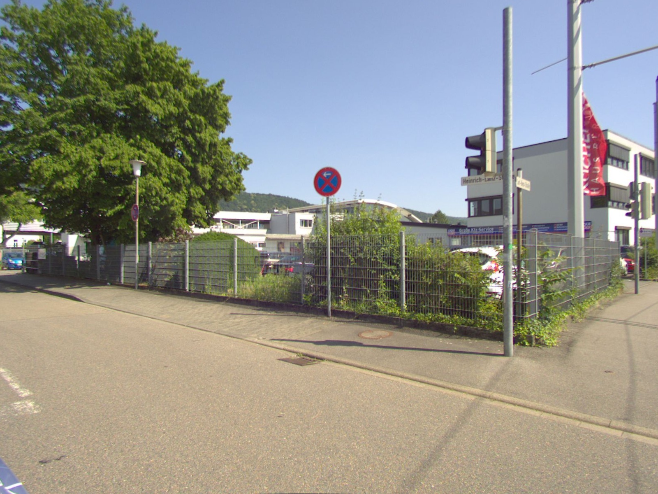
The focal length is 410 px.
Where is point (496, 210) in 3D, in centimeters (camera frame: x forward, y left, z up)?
(4790, -1896, 399)

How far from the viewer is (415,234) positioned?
27.0ft

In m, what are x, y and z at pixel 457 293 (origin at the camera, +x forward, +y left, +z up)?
(7.66, -2.34, -0.82)

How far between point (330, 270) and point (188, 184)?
1015 cm

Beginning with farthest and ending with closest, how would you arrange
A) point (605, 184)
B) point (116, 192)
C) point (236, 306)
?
point (116, 192) → point (605, 184) → point (236, 306)

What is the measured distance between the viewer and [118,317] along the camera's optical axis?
9.45m

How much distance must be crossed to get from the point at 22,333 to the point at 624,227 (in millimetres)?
43025

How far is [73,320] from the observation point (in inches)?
344

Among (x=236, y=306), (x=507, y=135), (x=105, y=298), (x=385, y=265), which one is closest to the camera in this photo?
(x=507, y=135)

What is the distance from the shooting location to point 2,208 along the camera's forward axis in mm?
44416

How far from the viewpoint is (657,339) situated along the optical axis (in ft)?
21.9

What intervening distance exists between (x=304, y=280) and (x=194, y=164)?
988cm

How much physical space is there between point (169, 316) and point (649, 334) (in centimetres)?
922

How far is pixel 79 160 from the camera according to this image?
14.0m

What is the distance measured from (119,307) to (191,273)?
2.28 metres

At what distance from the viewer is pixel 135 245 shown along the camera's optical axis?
1642 centimetres

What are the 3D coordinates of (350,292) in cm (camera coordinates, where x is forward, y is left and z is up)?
(866, -43, -92)

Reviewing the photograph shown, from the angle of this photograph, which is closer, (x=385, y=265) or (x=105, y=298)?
(x=385, y=265)

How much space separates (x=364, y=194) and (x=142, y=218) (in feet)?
36.3

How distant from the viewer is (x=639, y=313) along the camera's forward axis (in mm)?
9227

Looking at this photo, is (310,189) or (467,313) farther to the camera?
(310,189)

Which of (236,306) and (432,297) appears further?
(236,306)

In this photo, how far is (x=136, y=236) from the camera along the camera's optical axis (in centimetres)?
1593
